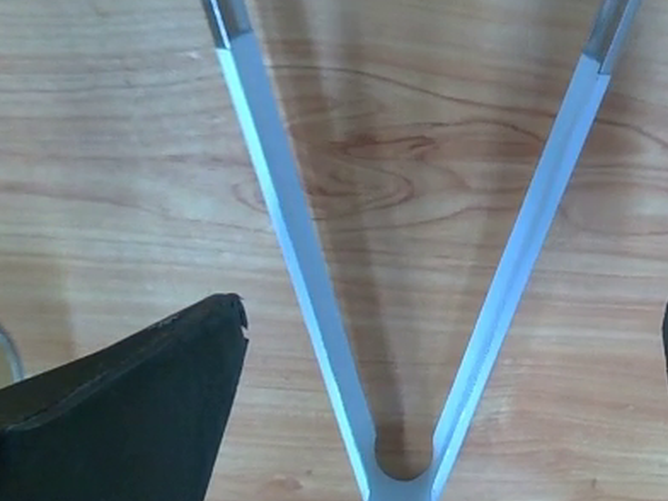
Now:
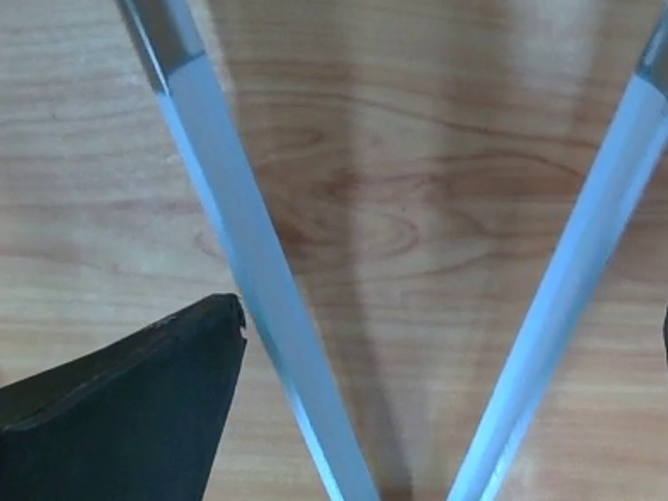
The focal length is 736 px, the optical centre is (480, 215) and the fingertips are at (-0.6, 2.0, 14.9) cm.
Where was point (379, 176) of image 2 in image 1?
[382, 138]
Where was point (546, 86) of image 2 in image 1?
[515, 65]
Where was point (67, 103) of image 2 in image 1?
[139, 72]
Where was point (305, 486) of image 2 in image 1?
[312, 420]
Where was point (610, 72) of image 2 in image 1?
[565, 55]
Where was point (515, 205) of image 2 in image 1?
[491, 165]
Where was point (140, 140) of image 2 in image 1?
[195, 104]
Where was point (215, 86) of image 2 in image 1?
[259, 61]
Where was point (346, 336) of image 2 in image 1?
[353, 279]
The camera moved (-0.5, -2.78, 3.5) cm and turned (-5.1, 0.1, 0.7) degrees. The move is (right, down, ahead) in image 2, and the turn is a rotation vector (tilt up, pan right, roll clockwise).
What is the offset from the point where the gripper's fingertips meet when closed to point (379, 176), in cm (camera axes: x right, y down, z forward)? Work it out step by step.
In image 1: (382, 138)
Lens distortion: small
Without the rotation = (382, 138) rotated by (5.1, -0.1, -0.7) degrees = (378, 72)
Parallax in y = 72 - 176 = -104 px
Pixels from centre = 72 - 215 = -143 px
Depth = (focal length × move down - pixels from centre × move ahead) / parallax = (736 × (-2.78) - (-143) × 3.5) / (-104) = (-2046.08 - (-500.5)) / (-104) = -1545.58 / (-104) = 14.9 cm
Right of the camera = (x - centre x) × depth / focal length = (379 - 480) × 14.9 / 736 = -2.0 cm
Down from the camera = (y - centre y) × depth / focal length = (176 - 215) × 14.9 / 736 = -0.8 cm
Offset = (right, down, depth) - fingertips = (-2.0, -0.8, 14.9) - (-0.6, 2.0, 14.9) = (-1.4, -2.8, 0.0) cm
Between the fingers? no
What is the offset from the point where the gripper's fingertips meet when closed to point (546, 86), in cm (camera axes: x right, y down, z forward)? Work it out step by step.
In image 1: (515, 65)
Lens distortion: small
Without the rotation = (515, 65) rotated by (5.1, -0.1, -0.7) degrees = (512, -5)
Parallax in y = -5 - 86 = -91 px
Pixels from centre = -5 - 215 = -220 px
Depth = (focal length × move down - pixels from centre × move ahead) / parallax = (736 × (-2.78) - (-220) × 3.5) / (-91) = (-2046.08 - (-770)) / (-91) = -1276.08 / (-91) = 14.0 cm
Right of the camera = (x - centre x) × depth / focal length = (546 - 480) × 14.0 / 736 = 1.3 cm
Down from the camera = (y - centre y) × depth / focal length = (86 - 215) × 14.0 / 736 = -2.5 cm
Offset = (right, down, depth) - fingertips = (1.3, -2.5, 14.0) - (-0.6, 2.0, 14.9) = (1.9, -4.5, -0.9) cm
Between the fingers? no
